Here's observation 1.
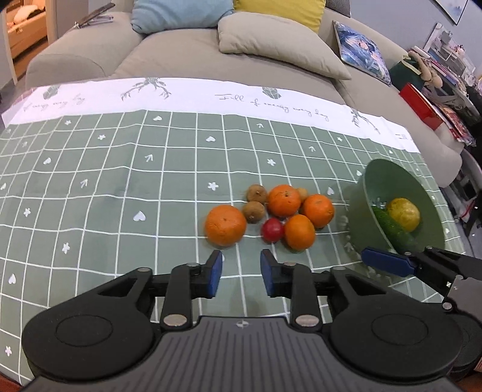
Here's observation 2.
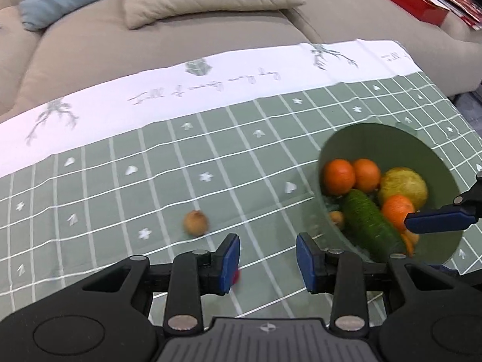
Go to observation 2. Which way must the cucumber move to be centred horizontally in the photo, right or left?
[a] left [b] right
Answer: a
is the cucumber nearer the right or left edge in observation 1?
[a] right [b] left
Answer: a
